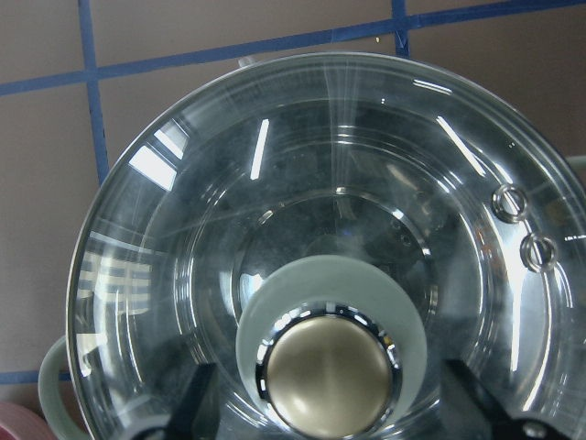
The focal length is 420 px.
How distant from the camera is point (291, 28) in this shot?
317 millimetres

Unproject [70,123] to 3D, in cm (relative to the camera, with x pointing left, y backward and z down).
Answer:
(18.2, -33.7, -7.5)

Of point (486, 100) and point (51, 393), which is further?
point (51, 393)

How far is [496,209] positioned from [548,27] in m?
0.191

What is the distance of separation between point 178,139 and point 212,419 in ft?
0.384

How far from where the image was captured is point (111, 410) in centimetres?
19.2

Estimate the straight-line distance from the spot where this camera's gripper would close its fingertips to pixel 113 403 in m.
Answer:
0.105

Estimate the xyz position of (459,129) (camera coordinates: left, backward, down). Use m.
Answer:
(-0.069, -0.181, -0.037)

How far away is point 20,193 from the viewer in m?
0.343

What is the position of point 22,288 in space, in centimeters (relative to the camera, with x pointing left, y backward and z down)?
(22.6, -34.5, 5.8)

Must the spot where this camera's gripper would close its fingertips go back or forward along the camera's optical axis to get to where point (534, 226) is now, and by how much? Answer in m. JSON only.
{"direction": "forward", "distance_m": 0.020}

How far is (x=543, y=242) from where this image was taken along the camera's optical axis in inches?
7.03

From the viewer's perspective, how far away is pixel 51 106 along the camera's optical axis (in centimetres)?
33.9

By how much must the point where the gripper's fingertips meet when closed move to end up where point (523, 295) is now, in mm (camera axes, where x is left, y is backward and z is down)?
(-90, -30, -25)

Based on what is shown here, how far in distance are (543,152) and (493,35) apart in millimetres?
175

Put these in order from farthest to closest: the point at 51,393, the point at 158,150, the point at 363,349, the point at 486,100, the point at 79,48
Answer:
the point at 79,48, the point at 51,393, the point at 158,150, the point at 486,100, the point at 363,349

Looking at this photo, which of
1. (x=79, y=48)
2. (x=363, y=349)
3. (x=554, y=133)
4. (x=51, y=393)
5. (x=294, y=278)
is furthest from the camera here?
(x=79, y=48)

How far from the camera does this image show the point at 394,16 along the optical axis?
0.308 m

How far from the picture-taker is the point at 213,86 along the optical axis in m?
0.183

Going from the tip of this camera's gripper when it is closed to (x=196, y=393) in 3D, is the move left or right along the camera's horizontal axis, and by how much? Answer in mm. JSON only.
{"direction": "left", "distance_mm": 41}

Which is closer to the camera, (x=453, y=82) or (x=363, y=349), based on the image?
(x=363, y=349)

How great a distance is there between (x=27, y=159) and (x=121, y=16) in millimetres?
137

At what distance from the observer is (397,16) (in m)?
0.308

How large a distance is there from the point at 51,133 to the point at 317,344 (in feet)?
1.025

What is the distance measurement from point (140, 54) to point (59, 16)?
0.075m

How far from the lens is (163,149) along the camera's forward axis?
0.191 meters
